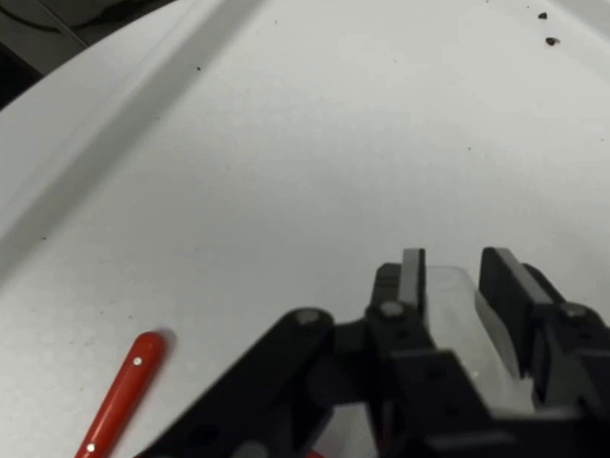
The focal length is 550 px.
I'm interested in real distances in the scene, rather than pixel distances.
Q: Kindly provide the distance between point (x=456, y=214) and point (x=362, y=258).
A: About 0.062 m
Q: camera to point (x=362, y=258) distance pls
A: About 0.322 m
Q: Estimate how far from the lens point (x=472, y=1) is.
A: About 0.343 m
